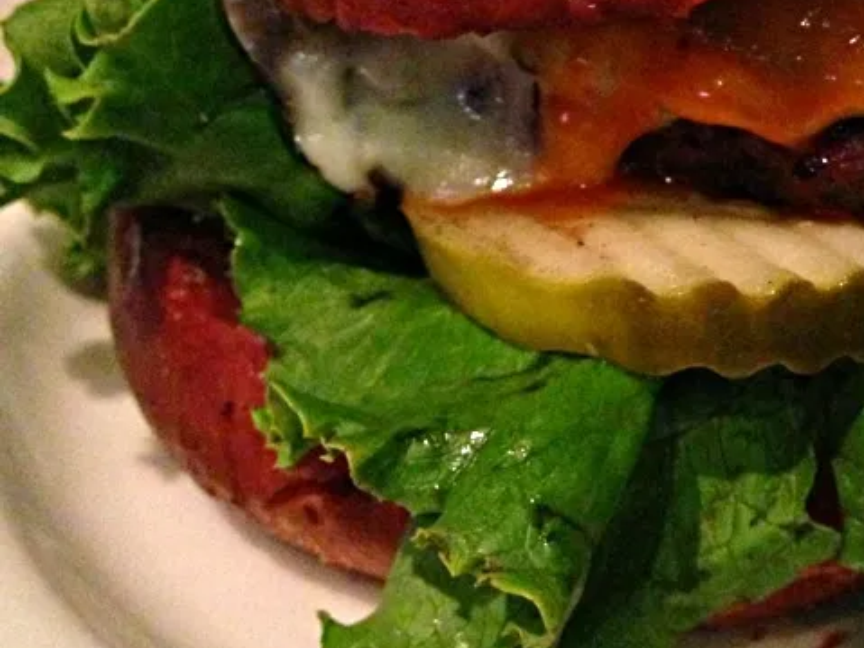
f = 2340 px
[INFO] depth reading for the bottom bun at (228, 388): 0.264 m.
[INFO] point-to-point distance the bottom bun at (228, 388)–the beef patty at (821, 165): 0.072 m.
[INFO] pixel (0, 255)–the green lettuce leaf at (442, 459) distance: 0.092 m.
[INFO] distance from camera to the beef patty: 0.253 m.
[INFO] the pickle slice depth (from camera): 0.243 m.
